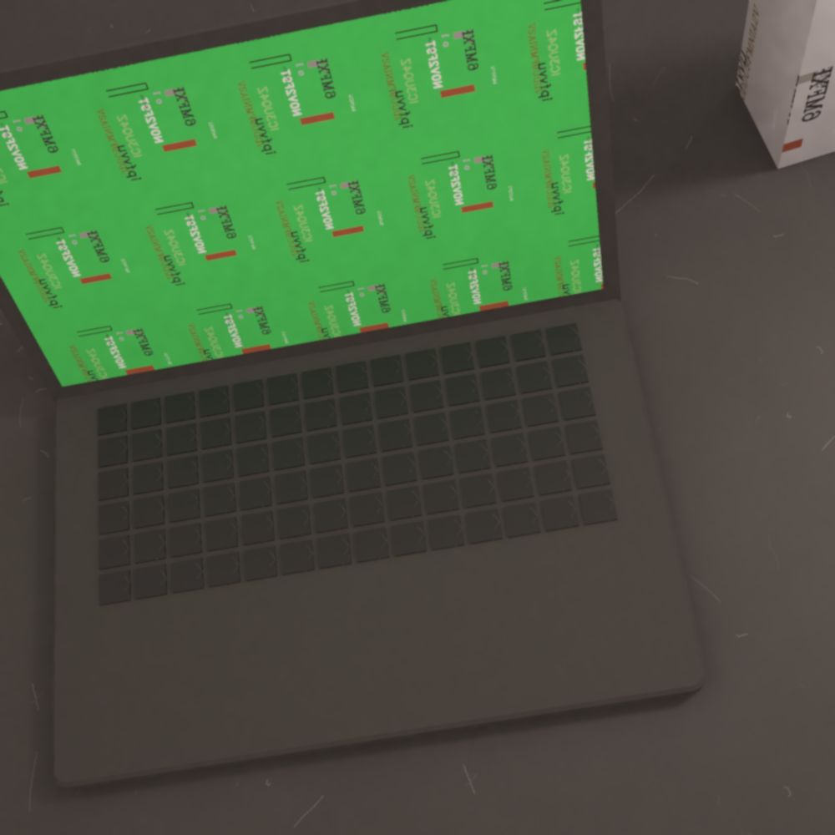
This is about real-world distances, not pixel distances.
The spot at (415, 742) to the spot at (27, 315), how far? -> 29.1 centimetres
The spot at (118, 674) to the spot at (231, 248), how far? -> 21.7 centimetres
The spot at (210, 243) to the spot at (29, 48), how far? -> 29.5 centimetres
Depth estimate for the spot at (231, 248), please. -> 58.1 centimetres
